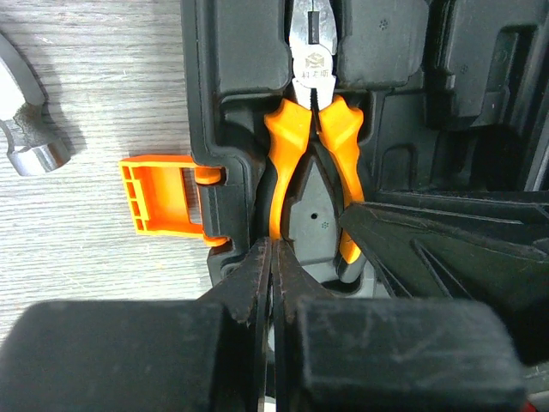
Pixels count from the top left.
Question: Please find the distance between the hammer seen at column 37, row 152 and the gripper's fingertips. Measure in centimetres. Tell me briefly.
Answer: About 9.9cm.

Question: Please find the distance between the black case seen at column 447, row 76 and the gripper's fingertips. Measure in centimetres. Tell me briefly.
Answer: About 10.0cm.

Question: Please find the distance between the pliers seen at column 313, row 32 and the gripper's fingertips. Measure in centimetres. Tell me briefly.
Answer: About 8.6cm.

